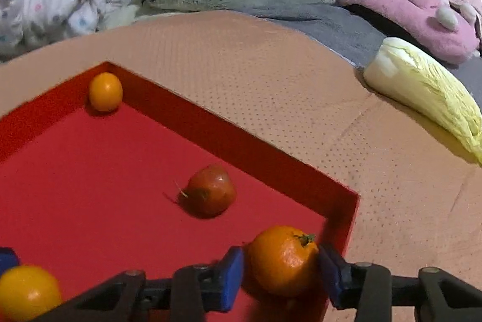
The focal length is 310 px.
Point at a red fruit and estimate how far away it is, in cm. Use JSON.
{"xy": [209, 193], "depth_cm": 18.3}
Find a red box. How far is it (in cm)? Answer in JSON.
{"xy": [65, 186], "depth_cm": 17.4}
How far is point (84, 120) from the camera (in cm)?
21.7
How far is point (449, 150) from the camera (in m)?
0.339
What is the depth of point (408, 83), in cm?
36.2
